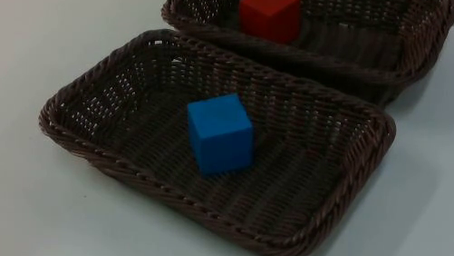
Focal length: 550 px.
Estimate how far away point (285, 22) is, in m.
0.621
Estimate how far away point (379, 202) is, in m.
0.507
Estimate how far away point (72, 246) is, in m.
0.491
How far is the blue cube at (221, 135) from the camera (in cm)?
50.7
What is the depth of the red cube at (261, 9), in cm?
62.0
